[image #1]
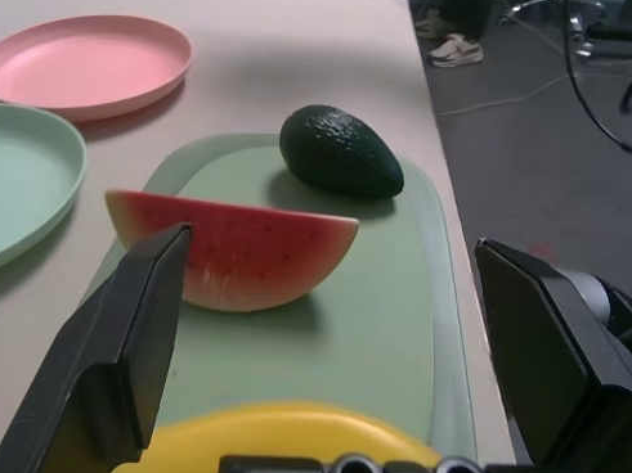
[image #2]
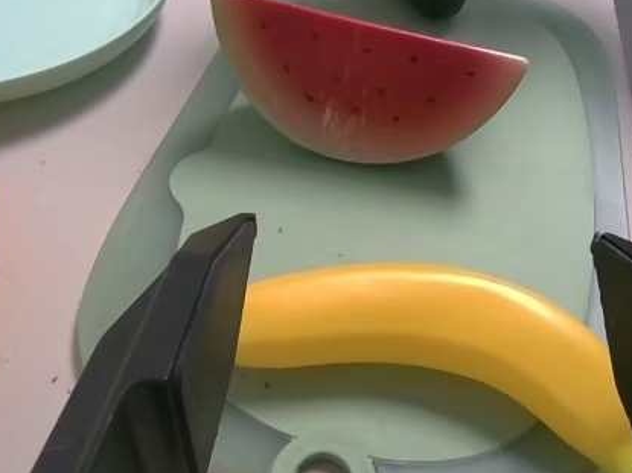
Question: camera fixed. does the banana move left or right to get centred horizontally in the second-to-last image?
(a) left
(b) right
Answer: (b)

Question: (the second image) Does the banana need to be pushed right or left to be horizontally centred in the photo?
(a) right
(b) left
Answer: (b)

